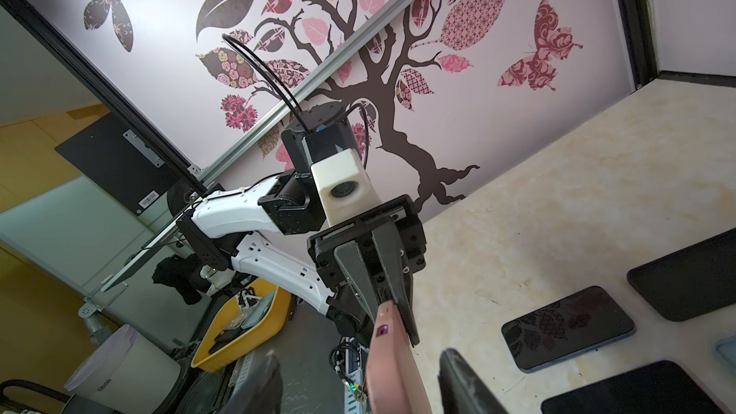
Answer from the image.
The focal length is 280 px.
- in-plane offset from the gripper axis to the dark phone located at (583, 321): 11.9 inches to the right; 8.2 inches down.
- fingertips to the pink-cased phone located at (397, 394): 0.9 inches.
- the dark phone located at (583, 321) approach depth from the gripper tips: 8.0 inches.
